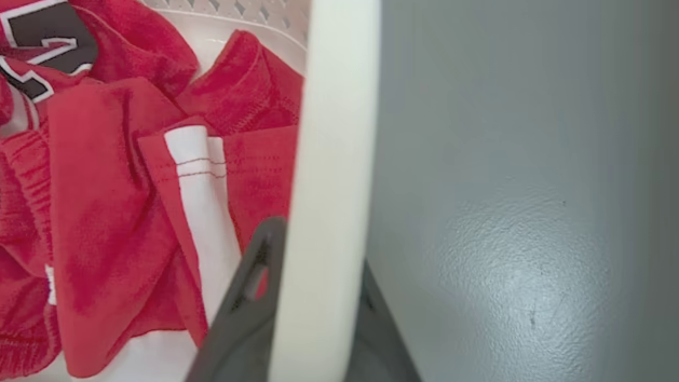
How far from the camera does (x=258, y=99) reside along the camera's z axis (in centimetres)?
23.4

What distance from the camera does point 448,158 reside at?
24.8 cm

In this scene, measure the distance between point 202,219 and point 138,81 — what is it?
6.2 cm

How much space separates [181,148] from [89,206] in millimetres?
41

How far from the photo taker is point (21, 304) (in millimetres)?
218

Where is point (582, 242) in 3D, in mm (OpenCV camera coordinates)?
(109, 23, 249)

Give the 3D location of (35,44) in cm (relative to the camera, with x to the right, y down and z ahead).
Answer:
(-13.1, -6.3, 21.5)

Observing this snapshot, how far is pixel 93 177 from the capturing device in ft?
0.626

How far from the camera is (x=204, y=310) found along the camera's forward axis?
0.214m

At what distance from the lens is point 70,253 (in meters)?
0.189

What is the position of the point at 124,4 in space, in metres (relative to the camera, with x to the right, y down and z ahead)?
(-0.095, -0.083, 0.226)

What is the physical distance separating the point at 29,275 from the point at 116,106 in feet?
0.284

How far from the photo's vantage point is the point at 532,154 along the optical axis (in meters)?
0.251

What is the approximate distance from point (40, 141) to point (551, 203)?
21.8cm

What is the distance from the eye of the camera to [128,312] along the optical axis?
0.700 ft

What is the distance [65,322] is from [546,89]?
228 millimetres

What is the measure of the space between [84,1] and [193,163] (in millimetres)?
93

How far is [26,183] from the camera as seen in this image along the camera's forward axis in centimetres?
18.5
